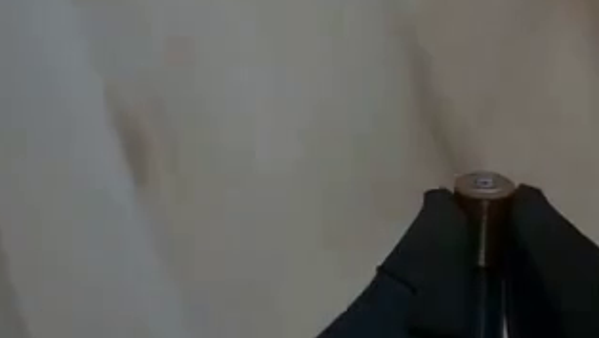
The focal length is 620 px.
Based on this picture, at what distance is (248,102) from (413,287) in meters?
0.123

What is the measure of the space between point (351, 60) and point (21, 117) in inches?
3.91

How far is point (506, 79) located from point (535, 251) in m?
0.105

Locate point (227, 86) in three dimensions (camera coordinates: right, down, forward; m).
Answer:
(-0.020, -0.024, 0.187)

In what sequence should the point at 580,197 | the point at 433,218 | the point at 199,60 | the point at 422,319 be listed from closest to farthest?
1. the point at 422,319
2. the point at 433,218
3. the point at 580,197
4. the point at 199,60

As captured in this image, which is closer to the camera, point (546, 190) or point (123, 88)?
point (546, 190)

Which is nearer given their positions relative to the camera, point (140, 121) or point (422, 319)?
point (422, 319)

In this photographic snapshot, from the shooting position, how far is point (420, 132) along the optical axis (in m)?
0.176

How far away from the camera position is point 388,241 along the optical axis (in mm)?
179

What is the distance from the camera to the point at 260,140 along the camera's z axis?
185mm

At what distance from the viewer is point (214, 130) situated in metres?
0.188

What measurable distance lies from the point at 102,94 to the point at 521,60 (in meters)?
0.123

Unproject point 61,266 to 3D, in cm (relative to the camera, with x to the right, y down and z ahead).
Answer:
(-6.7, 2.8, 19.9)

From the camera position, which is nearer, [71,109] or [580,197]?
[580,197]

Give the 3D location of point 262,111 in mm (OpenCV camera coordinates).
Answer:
(-10, -17, 185)

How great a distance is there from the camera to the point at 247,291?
18.8 centimetres

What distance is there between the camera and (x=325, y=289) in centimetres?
18.3

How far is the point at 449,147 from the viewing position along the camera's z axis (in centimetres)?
17.5

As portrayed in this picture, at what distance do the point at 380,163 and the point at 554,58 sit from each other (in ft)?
0.192

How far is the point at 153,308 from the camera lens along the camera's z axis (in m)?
0.193

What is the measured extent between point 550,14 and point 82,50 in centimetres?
13.8

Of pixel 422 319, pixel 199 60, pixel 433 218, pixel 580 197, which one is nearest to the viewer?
pixel 422 319

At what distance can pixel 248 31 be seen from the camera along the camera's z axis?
18.5 cm
